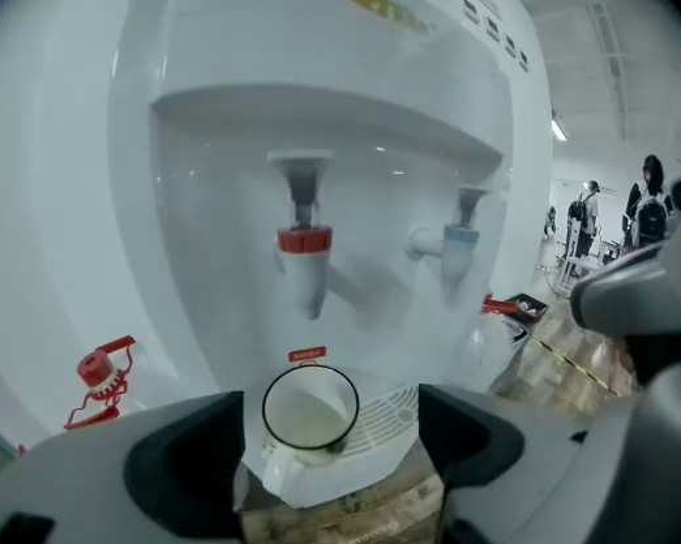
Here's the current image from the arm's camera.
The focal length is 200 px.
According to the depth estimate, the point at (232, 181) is 3.8 inches from the camera.
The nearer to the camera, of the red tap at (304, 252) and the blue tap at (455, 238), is the red tap.
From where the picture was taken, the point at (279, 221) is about 4.6 inches away.
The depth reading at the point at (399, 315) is 7.2 inches.
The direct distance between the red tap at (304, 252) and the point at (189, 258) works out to 2.9 inches.
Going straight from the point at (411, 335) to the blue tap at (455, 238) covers 4.7 inches.
